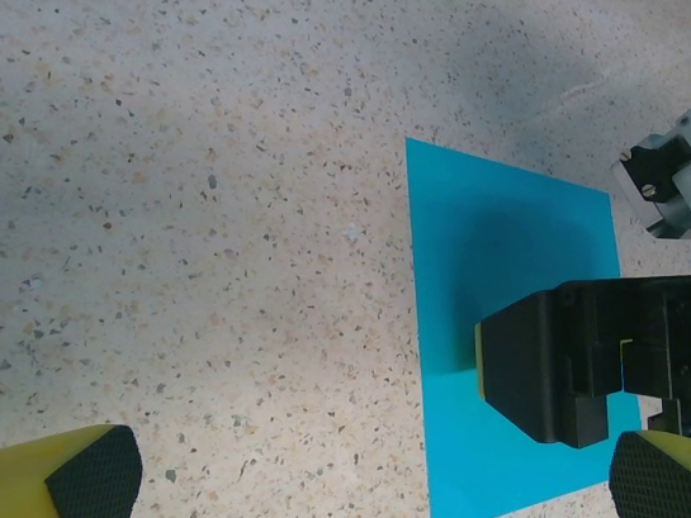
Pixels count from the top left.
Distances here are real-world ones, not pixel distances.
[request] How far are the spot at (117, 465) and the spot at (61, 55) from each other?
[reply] 0.148 metres
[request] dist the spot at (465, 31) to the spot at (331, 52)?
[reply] 0.107 metres
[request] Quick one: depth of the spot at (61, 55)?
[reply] 0.173 metres
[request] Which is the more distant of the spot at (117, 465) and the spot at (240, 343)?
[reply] the spot at (240, 343)
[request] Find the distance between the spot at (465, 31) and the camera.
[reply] 0.297 metres
